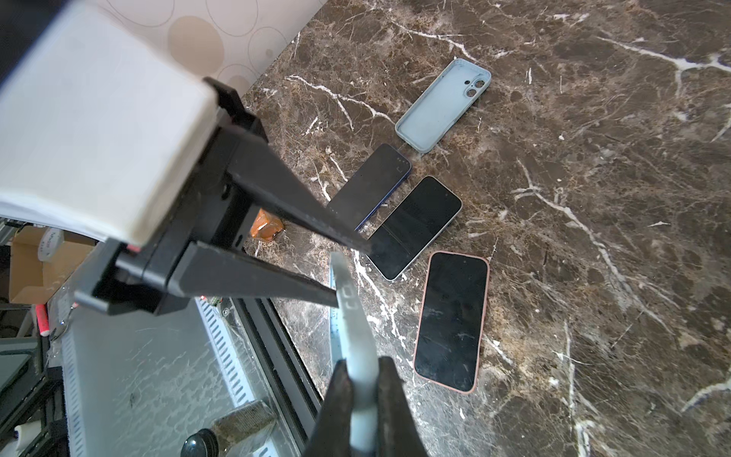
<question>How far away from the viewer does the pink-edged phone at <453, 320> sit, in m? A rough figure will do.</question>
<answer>0.32 m from the camera.</answer>
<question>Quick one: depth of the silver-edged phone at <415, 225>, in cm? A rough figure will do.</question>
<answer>Looks like 37 cm.</answer>
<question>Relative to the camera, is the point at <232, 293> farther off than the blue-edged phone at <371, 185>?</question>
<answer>No.</answer>
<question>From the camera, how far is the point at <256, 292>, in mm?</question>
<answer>Close to 113 mm.</answer>
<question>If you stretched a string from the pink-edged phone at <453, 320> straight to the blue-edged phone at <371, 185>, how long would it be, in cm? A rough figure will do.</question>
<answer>Best guess: 22 cm.</answer>
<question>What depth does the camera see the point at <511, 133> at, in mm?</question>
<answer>361 mm.</answer>
